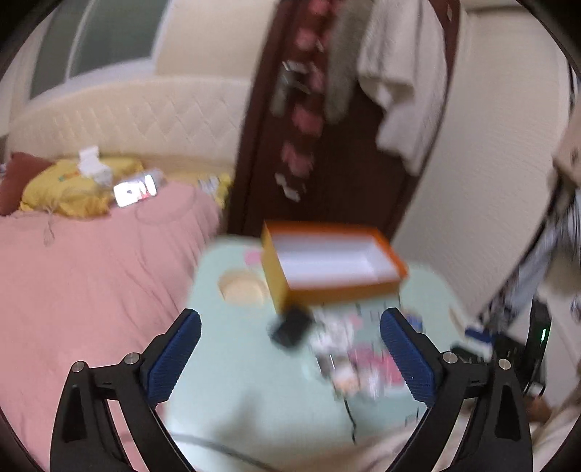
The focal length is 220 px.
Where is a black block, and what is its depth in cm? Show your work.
Location: (292, 326)
Endpoints: (277, 319), (306, 335)
Apparent span = √((306 − 277)² + (335 − 319)²) = 33 px
Physical span ≈ 4.0 cm
Distance from the camera = focal length × physical span / apparent span = 220 × 4.0 / 33 = 26.7 cm
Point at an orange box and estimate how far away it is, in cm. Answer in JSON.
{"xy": [326, 264], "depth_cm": 42.6}
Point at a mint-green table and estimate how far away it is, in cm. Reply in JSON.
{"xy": [251, 399], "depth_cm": 20.2}
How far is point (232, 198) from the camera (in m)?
0.867
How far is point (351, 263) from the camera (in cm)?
45.7
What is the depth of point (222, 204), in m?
0.756
